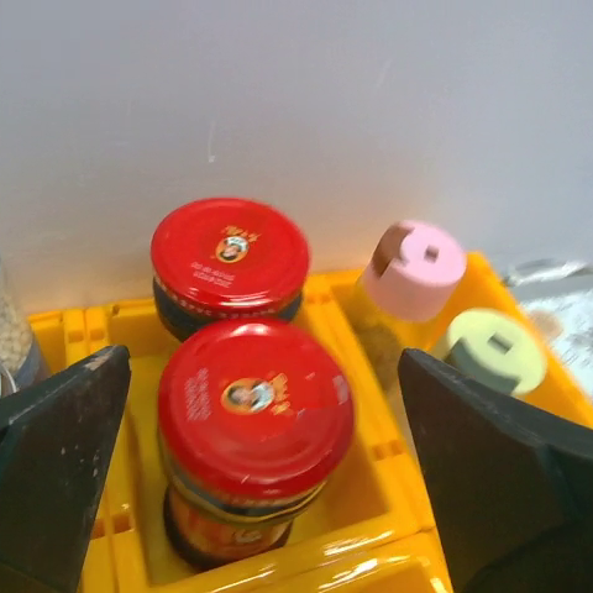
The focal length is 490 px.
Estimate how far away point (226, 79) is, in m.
0.226
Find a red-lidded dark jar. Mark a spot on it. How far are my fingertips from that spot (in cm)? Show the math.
Where the fingertips would meet: at (263, 359), depth: about 14.9 cm
Red-lidded dark jar: at (257, 414), depth: about 15.3 cm
Forward = object depth - fingertip depth = 15.3 - 14.9 = 0.4 cm
Right of the fingertips: about -0.2 cm
Down from the fingertips: about 1.8 cm
Straight-line distance = sqrt(forward^2 + right^2 + down^2) = sqrt(0.4^2 + (-0.2)^2 + 1.8^2) = 1.9 cm
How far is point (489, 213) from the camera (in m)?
0.363
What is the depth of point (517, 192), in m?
0.354
